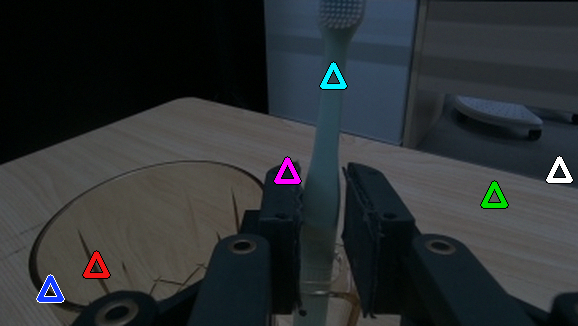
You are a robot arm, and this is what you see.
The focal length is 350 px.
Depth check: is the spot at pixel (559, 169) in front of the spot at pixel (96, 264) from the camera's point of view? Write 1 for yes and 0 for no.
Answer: 0
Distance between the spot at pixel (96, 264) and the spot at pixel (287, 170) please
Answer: 3.6 inches
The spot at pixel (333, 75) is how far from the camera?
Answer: 3.7 inches
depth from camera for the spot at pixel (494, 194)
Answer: 11.3 inches
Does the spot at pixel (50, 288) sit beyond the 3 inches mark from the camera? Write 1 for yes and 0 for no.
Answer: 1
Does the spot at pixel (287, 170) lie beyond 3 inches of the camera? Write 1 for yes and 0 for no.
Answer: 1
